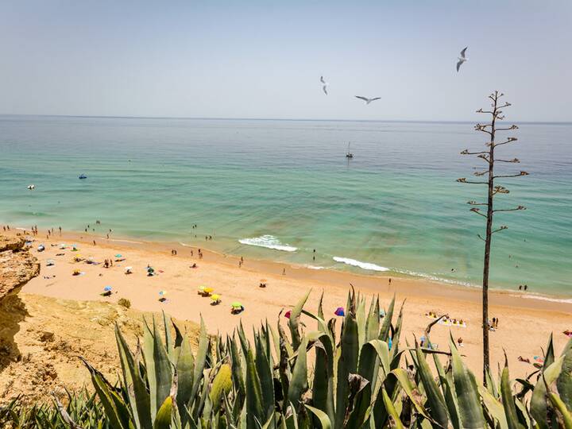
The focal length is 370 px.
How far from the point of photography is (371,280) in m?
22.5

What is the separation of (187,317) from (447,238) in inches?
900

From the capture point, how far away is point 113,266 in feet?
74.7

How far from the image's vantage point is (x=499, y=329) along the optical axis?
1717 centimetres

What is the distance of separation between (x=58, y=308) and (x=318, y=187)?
42421 millimetres

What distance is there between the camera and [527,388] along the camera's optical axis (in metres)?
2.60

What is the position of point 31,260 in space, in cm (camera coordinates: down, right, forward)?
(64, -358, 517)

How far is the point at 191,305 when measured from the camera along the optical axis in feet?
59.6

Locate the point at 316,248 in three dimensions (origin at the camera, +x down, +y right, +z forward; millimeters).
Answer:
(2561, 2320, 27891)

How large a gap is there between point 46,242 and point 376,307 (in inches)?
1194

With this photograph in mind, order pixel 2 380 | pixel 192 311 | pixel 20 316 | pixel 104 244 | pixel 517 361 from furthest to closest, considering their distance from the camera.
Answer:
1. pixel 104 244
2. pixel 192 311
3. pixel 517 361
4. pixel 20 316
5. pixel 2 380

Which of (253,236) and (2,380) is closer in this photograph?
(2,380)

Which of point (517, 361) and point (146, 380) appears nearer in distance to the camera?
point (146, 380)

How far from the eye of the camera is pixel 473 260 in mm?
26078

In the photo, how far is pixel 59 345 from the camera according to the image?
716 cm

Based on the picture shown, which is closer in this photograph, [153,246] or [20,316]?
[20,316]

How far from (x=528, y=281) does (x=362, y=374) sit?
25257mm

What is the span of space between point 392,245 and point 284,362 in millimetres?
27058

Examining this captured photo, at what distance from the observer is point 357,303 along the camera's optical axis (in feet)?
10.9

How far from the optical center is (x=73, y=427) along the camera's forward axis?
228 centimetres

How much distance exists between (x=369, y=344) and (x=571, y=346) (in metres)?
1.30

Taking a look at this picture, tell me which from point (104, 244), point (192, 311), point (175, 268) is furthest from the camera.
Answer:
point (104, 244)

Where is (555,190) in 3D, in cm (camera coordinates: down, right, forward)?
(-315, 3503, 4775)
